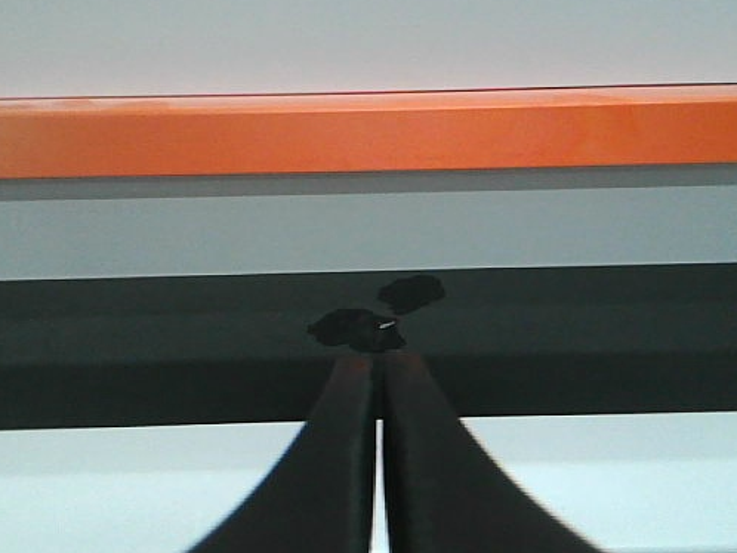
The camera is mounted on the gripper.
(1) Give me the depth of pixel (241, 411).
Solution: 333 mm
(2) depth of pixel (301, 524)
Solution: 71 mm
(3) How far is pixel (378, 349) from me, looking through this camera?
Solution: 383 mm
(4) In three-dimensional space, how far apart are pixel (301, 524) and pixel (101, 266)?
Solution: 200 mm
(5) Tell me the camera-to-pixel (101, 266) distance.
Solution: 250 mm
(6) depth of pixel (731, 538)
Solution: 230 mm
